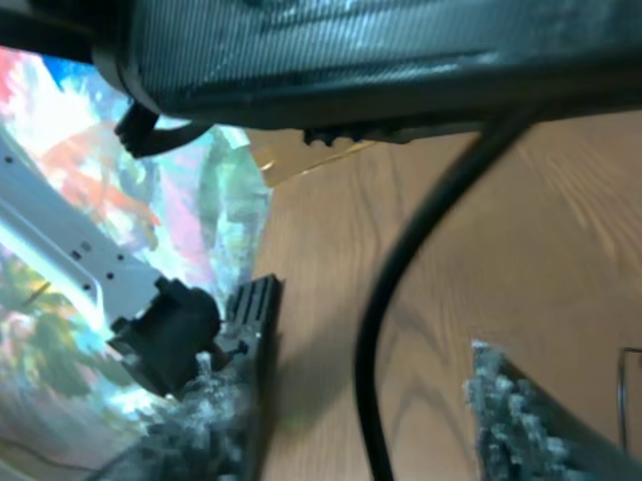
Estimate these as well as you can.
* **distance camera to point (357,231):** 64.3 centimetres.
* **point (117,181) camera depth:** 95.6 centimetres.
* **nearer of point (134,222) and point (424,182):** Point (424,182).
* **Euclidean point (134,222)–point (159,254):** 9.2 centimetres.
* **nearer of point (405,148) and point (159,254):** Point (405,148).
* **range to point (118,254):** 37.4 centimetres.
* **straight-line distance point (405,148) to point (118,254):** 55.6 centimetres.
